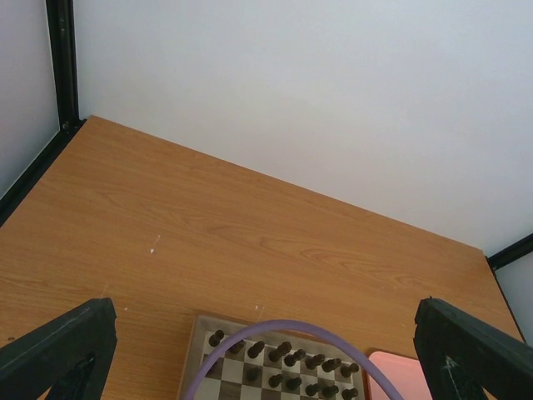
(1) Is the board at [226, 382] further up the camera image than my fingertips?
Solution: No.
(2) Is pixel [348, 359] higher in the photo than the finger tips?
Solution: No.
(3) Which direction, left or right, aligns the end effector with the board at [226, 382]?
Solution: Left, I think.
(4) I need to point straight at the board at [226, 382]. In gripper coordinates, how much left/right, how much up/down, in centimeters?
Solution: Shift 5.3 centimeters left and 34.8 centimeters down.
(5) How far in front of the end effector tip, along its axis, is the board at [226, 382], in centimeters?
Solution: 23.1 centimeters forward.
